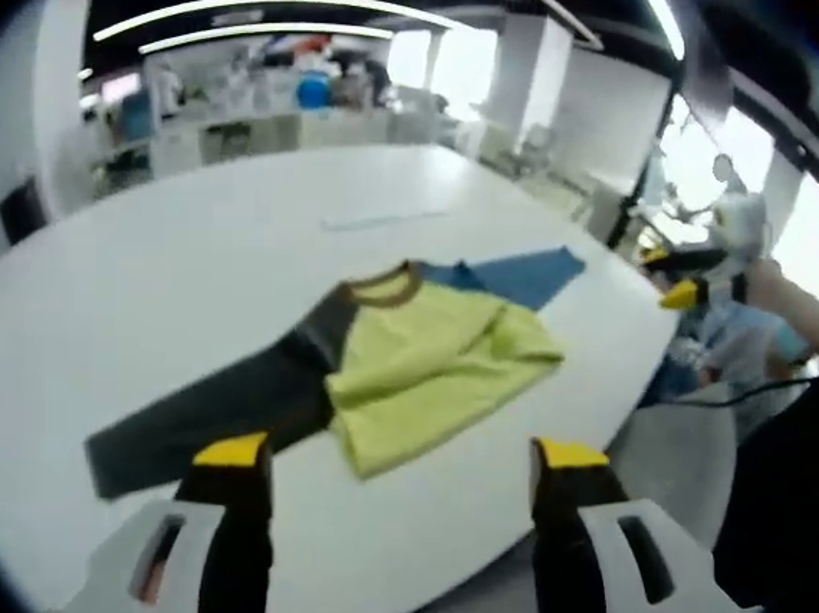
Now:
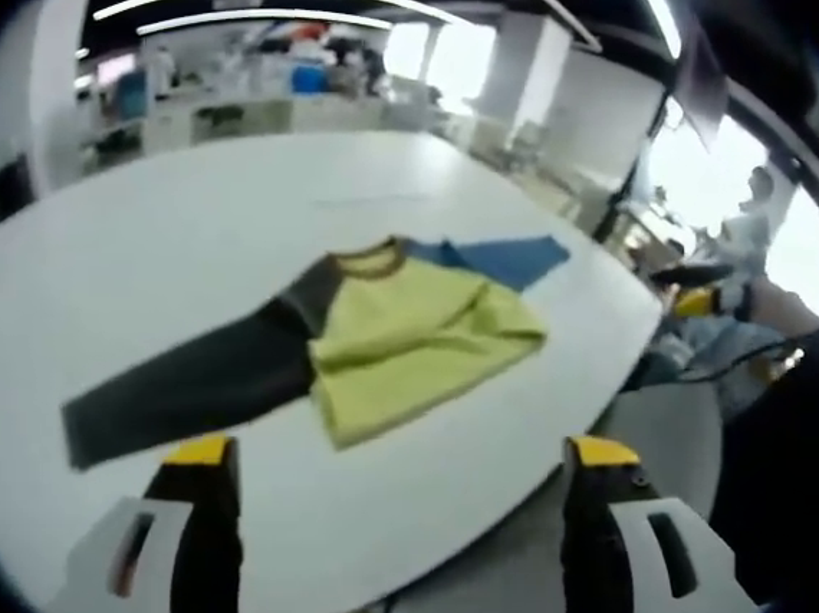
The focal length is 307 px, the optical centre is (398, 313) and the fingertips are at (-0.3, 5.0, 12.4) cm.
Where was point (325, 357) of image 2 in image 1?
[344, 390]
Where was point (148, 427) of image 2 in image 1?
[174, 460]
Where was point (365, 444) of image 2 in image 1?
[386, 475]
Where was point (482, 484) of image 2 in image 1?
[500, 508]
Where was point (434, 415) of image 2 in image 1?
[453, 443]
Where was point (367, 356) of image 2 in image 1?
[385, 388]
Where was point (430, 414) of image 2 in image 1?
[449, 442]
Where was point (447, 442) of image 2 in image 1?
[466, 470]
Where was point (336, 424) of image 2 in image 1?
[358, 456]
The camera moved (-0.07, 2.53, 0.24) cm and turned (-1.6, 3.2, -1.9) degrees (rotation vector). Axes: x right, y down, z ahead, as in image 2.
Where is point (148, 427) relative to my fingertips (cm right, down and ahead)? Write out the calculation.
Same point in image 1: (174, 460)
Lens distortion: too large to triangulate
Estimated depth: about 20.8 cm
Right of the camera: about -24.3 cm
Down from the camera: about 11.1 cm
Offset = (right, down, depth) - fingertips = (-24.3, 11.1, 20.8) - (-0.3, 5.0, 12.4) = (-24.0, 6.1, 8.4) cm
Would closing now pinch that exact spot? no
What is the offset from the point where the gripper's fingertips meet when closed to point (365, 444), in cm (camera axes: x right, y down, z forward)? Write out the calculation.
Same point in image 1: (386, 475)
Lens distortion: too large to triangulate
Estimated depth: about 26.5 cm
Right of the camera: about -3.0 cm
Down from the camera: about 12.1 cm
Offset = (right, down, depth) - fingertips = (-3.0, 12.1, 26.5) - (-0.3, 5.0, 12.4) = (-2.7, 7.1, 14.1) cm
Would closing now pinch that exact spot? no
